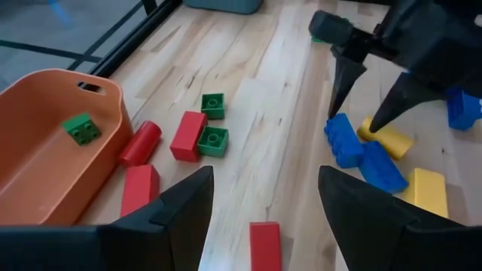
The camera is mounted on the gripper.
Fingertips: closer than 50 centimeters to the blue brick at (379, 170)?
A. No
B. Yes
B.
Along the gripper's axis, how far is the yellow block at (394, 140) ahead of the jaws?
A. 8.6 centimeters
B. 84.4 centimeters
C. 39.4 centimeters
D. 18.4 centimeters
D.
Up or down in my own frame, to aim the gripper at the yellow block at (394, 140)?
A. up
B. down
B.
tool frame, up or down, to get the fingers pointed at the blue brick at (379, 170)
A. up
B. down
B.
